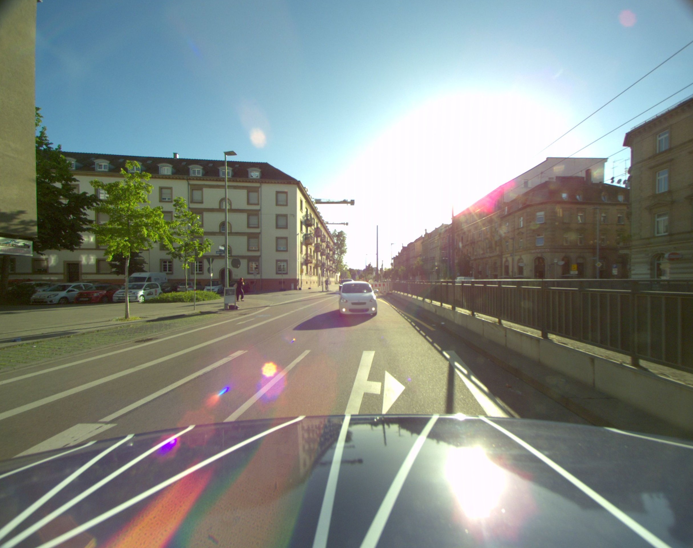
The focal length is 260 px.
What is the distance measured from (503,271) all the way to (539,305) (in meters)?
51.5

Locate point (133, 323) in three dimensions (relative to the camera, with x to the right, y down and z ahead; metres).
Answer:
(-8.57, 2.01, 10.46)

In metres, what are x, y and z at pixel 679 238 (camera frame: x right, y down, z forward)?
(28.42, -2.98, 22.14)

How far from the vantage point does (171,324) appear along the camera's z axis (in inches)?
424

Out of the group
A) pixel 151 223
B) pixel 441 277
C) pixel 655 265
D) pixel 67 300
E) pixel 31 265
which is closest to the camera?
pixel 151 223

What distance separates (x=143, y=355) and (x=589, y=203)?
5517 cm

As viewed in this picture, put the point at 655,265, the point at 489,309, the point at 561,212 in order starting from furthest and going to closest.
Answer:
the point at 561,212 → the point at 655,265 → the point at 489,309

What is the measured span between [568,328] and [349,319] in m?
7.99

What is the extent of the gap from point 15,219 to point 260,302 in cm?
1268

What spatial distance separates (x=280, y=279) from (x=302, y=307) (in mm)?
20890

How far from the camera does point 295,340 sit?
7589 mm

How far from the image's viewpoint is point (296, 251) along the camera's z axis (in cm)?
3661

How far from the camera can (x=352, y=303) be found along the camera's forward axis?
1063 centimetres

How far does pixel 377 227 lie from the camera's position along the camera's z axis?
133 feet

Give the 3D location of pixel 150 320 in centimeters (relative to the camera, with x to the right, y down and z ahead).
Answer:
(-850, 202, 1127)

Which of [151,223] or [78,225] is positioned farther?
[78,225]

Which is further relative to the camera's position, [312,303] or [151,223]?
[312,303]

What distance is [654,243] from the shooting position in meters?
23.9

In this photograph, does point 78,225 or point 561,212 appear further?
point 561,212

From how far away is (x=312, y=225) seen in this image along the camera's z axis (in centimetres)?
4503

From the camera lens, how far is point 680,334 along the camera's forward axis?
93.4 inches

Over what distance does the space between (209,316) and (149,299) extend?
10.0 metres

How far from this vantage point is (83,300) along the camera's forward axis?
17.3 m
